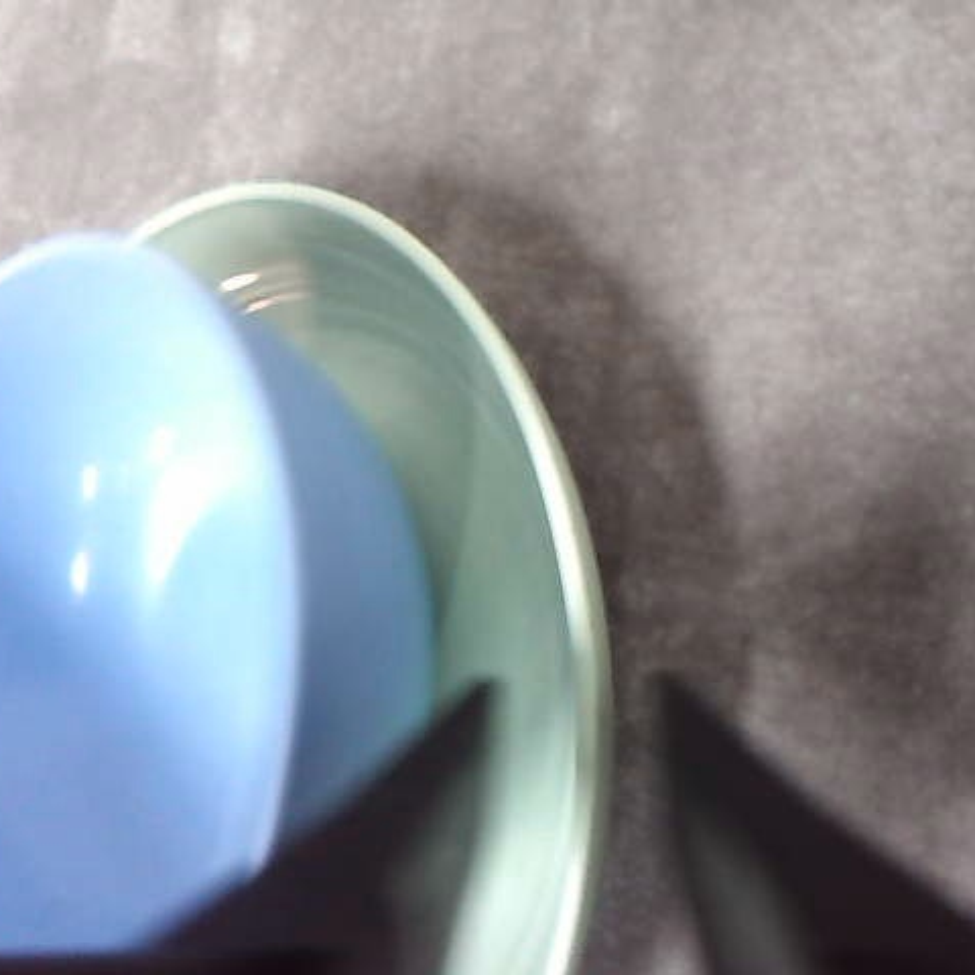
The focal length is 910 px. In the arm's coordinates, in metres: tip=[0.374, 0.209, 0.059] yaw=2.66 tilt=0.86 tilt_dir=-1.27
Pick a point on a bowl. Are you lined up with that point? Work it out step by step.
Bowl: at (303, 258)
Going straight down, the gripper lands at: (617, 703)
Error right in the picture ≈ -0.073 m
Error up in the picture ≈ 0.085 m
Picture right, in the arm's axes = (cos(yaw), sin(yaw)) = (cos(2.66), sin(2.66)) = (-0.886, 0.463)
Picture up, in the arm's axes = (-sin(yaw), cos(yaw)) = (-0.463, -0.886)
Move = error right × picture right + error up × picture up = -0.073 × (-0.886, 0.463) + 0.085 × (-0.463, -0.886) = (0.025, -0.109) m
Target = tip + move = (0.374, 0.209) + (0.025, -0.109) = (0.399, 0.100) m
Distance to move = √(0.025² + (-0.109)²) = 0.112 m
Lined up (within 0.02 m)? 0.112 ≥ 0.02, so no
